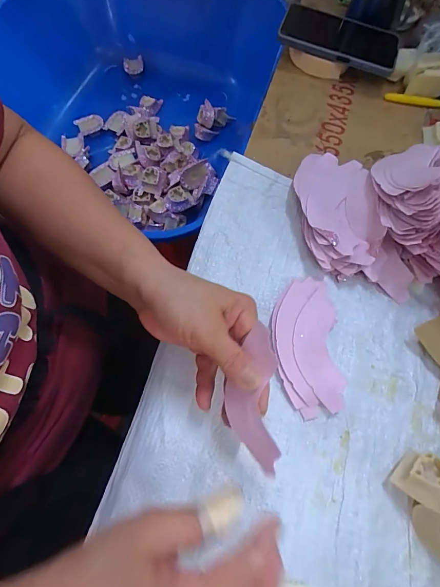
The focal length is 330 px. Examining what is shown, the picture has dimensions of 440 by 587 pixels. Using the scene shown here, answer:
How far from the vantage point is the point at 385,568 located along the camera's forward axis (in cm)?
28.3

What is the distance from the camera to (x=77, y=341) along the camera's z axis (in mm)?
355

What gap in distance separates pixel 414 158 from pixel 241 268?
0.723 feet

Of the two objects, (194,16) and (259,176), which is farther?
(194,16)

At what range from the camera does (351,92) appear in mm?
445

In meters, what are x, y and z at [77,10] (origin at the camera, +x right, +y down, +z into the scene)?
(-0.286, -0.578, 0.644)

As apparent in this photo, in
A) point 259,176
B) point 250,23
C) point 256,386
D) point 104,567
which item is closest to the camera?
point 104,567

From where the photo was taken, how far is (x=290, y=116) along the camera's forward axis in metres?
0.424

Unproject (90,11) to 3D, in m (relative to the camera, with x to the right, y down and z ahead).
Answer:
(-0.267, -0.590, 0.661)

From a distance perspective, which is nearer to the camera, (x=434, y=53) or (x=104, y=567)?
(x=104, y=567)

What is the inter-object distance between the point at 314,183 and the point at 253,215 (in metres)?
0.078

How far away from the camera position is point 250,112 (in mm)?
723

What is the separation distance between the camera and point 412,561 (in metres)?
0.285

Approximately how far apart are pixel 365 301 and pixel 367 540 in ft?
0.695

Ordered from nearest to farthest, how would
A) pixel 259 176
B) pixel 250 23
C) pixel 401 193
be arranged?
pixel 401 193
pixel 259 176
pixel 250 23

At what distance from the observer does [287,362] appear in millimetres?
327

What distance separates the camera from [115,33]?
0.706m

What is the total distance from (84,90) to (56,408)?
69.0 cm

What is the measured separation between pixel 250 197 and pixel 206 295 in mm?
188

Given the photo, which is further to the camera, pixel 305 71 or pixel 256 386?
pixel 305 71

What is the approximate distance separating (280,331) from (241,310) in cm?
9.4

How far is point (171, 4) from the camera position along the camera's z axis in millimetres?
688

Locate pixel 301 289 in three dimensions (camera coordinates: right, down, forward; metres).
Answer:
(0.088, -0.006, 0.353)
